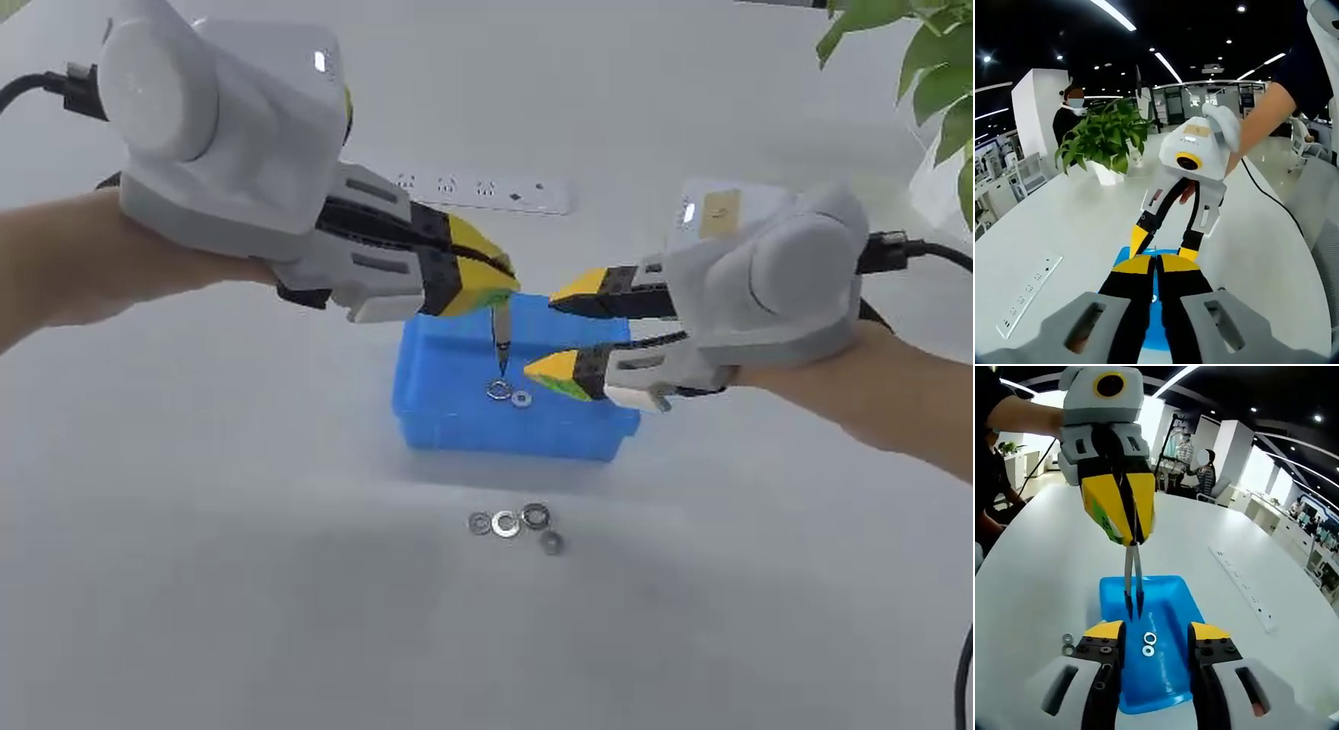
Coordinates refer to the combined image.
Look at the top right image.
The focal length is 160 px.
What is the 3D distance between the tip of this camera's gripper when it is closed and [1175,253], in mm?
143

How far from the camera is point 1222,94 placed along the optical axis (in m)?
4.926

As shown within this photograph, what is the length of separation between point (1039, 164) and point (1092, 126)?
2140mm

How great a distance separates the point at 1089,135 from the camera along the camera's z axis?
513mm

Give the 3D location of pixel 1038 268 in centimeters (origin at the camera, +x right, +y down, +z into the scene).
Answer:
(-29.6, 21.8, 27.4)

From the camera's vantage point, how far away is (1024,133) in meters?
2.410

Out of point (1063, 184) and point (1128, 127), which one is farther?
point (1063, 184)

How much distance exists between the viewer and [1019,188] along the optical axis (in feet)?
5.826

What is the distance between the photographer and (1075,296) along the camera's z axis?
220mm

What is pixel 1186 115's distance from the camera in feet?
17.990

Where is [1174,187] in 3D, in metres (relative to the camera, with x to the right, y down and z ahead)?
(0.021, 0.007, 0.201)

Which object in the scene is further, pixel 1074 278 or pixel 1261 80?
pixel 1261 80

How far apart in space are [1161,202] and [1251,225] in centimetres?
26.7

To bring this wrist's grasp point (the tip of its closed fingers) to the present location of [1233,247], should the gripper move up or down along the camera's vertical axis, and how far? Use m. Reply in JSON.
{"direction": "down", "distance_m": 0.075}

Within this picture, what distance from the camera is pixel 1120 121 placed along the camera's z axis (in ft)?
1.747

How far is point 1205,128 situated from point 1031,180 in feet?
8.379

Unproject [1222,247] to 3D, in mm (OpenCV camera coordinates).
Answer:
(135, 134, 294)

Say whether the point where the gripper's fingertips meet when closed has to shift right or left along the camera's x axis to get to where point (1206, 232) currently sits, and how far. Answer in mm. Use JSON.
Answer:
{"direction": "right", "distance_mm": 54}

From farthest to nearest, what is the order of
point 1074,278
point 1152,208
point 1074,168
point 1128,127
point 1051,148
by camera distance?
1. point 1051,148
2. point 1074,168
3. point 1128,127
4. point 1074,278
5. point 1152,208

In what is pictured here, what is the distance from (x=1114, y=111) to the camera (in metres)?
0.574

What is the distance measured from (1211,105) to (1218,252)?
0.267 metres

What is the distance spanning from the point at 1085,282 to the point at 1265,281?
1.114 ft

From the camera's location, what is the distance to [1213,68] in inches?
169.38

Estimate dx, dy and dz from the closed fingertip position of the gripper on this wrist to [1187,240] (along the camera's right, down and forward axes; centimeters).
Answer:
(3.3, 0.7, 5.4)

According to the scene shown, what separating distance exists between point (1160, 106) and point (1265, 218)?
5.922 metres

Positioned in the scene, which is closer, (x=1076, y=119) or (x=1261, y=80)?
(x=1076, y=119)

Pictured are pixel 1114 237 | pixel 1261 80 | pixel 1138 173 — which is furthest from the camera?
pixel 1261 80
